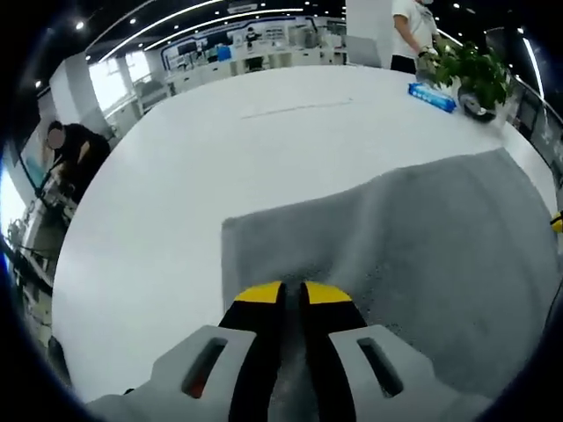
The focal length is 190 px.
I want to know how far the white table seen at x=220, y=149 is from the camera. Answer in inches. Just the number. 10.1
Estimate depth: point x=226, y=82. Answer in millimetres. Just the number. 635
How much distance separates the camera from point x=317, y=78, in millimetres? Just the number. 519
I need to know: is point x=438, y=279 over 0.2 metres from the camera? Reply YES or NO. NO
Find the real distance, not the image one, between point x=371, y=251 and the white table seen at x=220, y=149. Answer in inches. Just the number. 9.4
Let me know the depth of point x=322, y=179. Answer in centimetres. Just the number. 19.3
